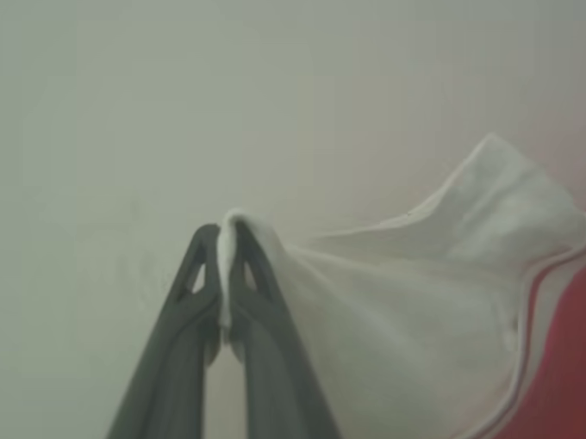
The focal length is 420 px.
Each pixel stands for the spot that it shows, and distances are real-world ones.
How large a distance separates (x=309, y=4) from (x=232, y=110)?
7.0cm

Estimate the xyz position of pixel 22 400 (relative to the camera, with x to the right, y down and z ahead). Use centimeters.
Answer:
(-15.4, 10.5, 22.6)

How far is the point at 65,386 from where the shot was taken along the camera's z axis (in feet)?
0.749

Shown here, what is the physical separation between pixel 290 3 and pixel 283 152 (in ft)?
0.261

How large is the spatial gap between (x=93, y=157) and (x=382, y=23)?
172mm

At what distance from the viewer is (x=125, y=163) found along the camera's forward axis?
221mm

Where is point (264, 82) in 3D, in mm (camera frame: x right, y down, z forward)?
(-15, -74, 226)

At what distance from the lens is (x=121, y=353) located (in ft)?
0.764

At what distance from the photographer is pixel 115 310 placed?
0.753ft

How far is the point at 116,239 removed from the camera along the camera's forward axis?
0.225m

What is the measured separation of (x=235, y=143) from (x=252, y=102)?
2.4 cm

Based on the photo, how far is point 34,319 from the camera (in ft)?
0.729

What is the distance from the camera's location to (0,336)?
219 millimetres

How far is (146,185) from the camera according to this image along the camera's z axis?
225mm

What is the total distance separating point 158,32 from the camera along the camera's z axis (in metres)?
0.215

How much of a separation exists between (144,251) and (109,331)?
50 millimetres

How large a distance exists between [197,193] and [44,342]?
0.399 ft

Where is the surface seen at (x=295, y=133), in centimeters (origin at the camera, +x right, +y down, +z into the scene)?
(0.1, -4.7, 22.9)

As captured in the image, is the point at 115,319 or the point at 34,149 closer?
the point at 34,149
